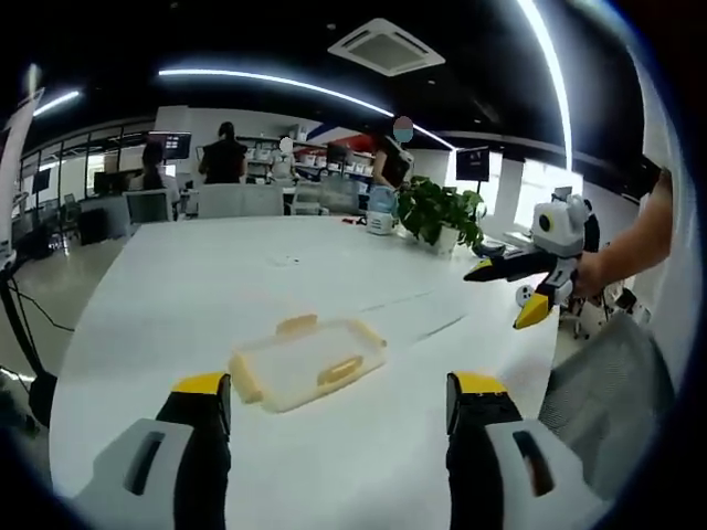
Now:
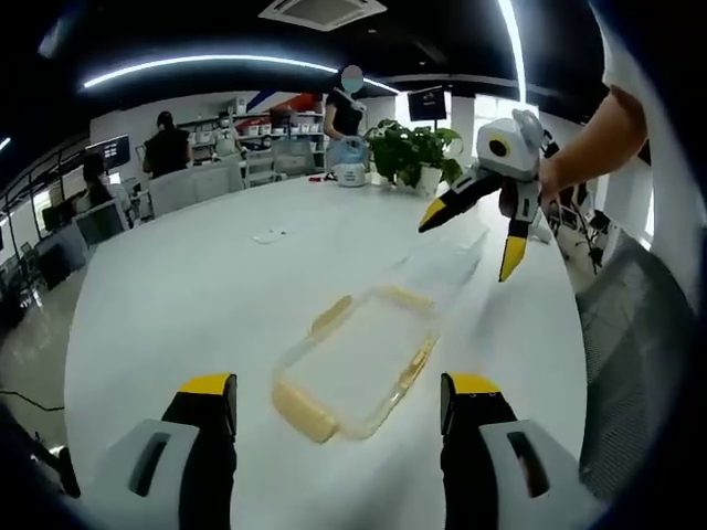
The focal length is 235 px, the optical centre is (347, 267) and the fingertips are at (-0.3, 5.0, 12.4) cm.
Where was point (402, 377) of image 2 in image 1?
[320, 379]
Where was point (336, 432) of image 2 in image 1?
[260, 400]
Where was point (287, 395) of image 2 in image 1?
[238, 364]
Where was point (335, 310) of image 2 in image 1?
[298, 321]
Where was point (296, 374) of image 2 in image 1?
[251, 357]
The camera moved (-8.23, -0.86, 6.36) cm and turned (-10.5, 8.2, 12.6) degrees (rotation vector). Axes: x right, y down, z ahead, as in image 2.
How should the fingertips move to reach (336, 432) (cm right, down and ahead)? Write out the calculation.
Same point in image 1: (260, 400)
Lens distortion: too large to triangulate
Depth by eye ≈ 14.9 cm
Right of the camera ≈ -0.8 cm
Down from the camera ≈ 12.8 cm
Offset = (right, down, depth) - fingertips = (-0.8, 12.8, 14.9) - (-0.3, 5.0, 12.4) = (-0.5, 7.8, 2.5) cm
If I closed now, would that point be between the fingertips? no
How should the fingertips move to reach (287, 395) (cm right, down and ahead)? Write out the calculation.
Same point in image 1: (238, 364)
Lens distortion: too large to triangulate
Depth by eye ≈ 16.4 cm
Right of the camera ≈ -4.8 cm
Down from the camera ≈ 10.3 cm
Offset = (right, down, depth) - fingertips = (-4.8, 10.3, 16.4) - (-0.3, 5.0, 12.4) = (-4.5, 5.3, 4.0) cm
If I closed now, would that point be between the fingertips? no
